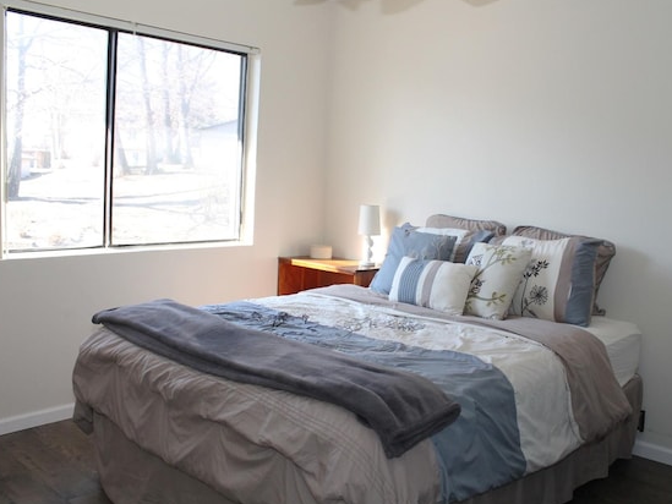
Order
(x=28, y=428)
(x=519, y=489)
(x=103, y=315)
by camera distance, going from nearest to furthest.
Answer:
(x=519, y=489) < (x=103, y=315) < (x=28, y=428)

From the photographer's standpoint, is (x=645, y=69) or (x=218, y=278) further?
(x=218, y=278)

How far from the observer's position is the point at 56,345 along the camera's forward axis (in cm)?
355

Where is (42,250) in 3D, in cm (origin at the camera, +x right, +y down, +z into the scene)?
(-156, -1, 359)

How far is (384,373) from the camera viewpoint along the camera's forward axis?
6.84 feet

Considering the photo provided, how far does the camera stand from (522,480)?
2.38 meters

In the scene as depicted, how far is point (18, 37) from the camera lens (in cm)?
336

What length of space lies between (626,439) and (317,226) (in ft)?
8.23

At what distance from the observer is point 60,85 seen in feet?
11.6

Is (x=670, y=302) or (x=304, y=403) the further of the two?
(x=670, y=302)

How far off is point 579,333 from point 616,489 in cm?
73

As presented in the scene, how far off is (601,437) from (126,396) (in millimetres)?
1892

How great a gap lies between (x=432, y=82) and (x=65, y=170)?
2194mm

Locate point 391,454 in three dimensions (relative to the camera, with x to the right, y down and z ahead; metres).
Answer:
(0.15, 0.55, 1.80)

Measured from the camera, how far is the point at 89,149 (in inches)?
146

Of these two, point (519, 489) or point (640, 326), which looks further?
point (640, 326)

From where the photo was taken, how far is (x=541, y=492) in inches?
98.1

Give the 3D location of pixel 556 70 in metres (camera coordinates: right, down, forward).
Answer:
(1.18, -0.97, 3.53)

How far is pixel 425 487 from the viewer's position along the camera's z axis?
73.5 inches

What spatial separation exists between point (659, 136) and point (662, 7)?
2.00ft

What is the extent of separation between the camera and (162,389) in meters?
2.31

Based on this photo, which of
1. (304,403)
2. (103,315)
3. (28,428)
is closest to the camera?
(304,403)

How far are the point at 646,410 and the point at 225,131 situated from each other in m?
2.96
